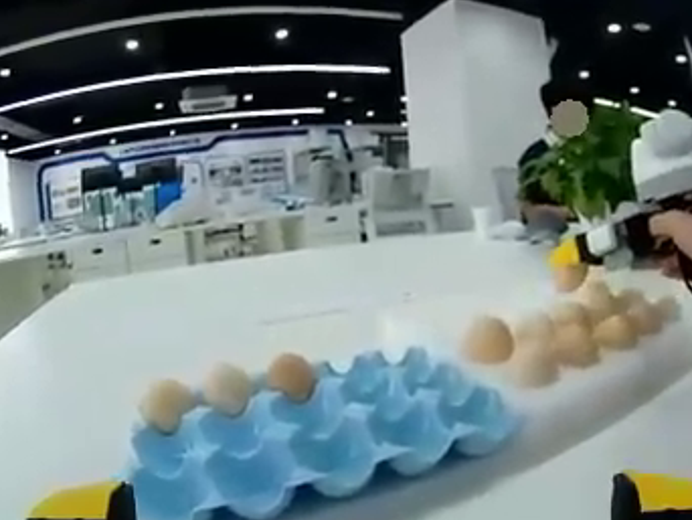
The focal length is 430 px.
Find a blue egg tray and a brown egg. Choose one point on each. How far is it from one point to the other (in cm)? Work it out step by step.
Blue egg tray: at (399, 415), depth ≈ 26.5 cm
Brown egg: at (292, 375), depth ≈ 29.6 cm
Gap across the image ≈ 7.6 cm
Depth gap = 29.6 - 26.5 = 3.1 cm
Total distance = √(gap across the image² + depth gap²) = √(7.6² + 3.1²) = 8.2 cm
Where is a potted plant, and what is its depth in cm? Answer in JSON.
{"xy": [583, 172], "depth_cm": 77.7}
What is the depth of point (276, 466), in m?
0.22
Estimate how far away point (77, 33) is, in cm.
290.8
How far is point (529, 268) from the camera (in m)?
0.81
